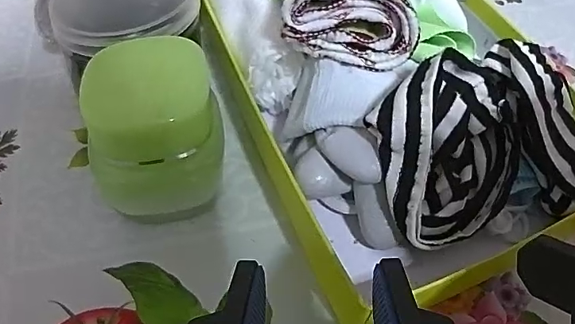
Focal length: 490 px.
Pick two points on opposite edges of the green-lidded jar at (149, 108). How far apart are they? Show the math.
Physical span ≈ 7.1 cm
Edges: (139, 38), (166, 220)
Apparent span = √((166 − 139)² + (220 − 38)²) = 184 px
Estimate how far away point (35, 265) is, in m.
0.176
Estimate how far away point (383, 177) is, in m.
0.170
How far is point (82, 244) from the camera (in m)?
0.185
